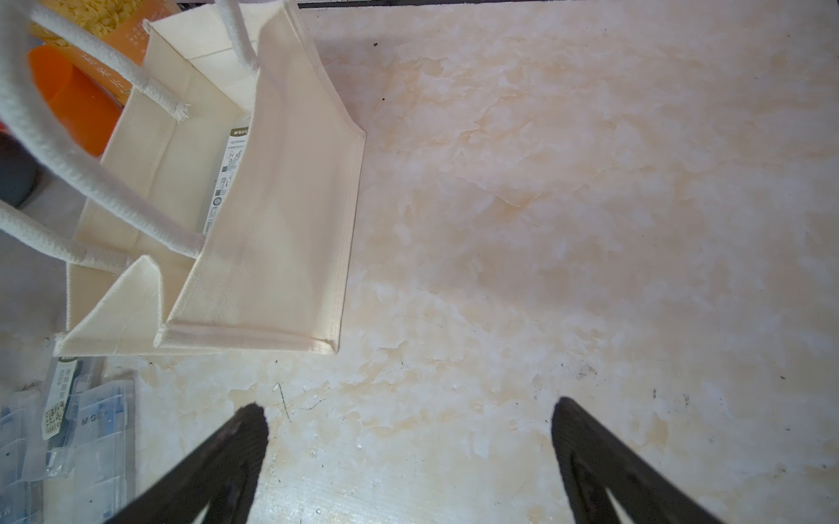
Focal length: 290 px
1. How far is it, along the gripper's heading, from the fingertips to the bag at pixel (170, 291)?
Approx. 7.6 centimetres
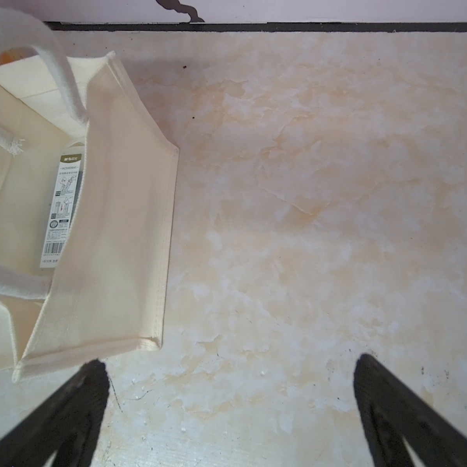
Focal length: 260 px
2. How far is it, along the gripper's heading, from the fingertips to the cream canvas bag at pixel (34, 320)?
Approx. 6.9 centimetres
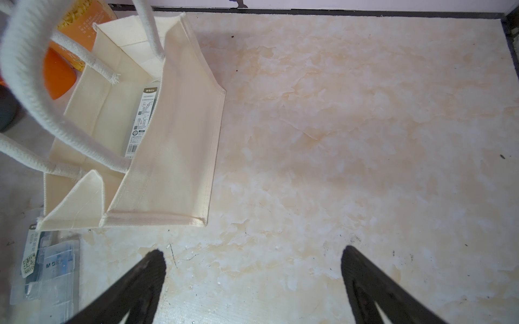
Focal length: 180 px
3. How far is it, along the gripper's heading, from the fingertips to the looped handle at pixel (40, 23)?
Approx. 2.8 centimetres
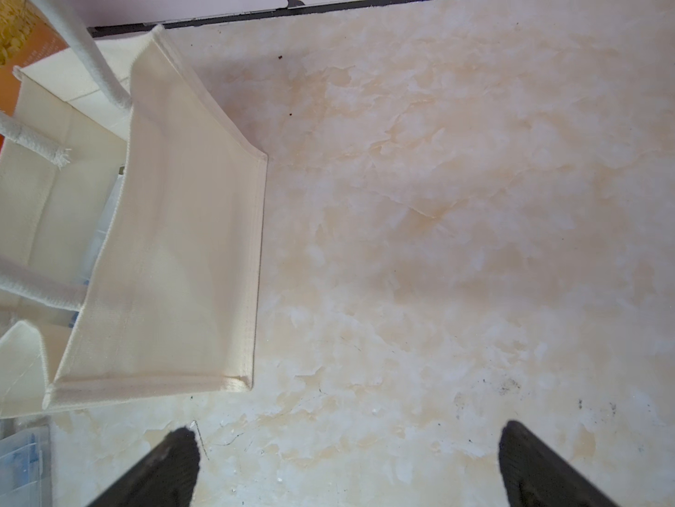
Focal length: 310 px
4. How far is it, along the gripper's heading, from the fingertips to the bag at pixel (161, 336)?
Approx. 10.7 centimetres
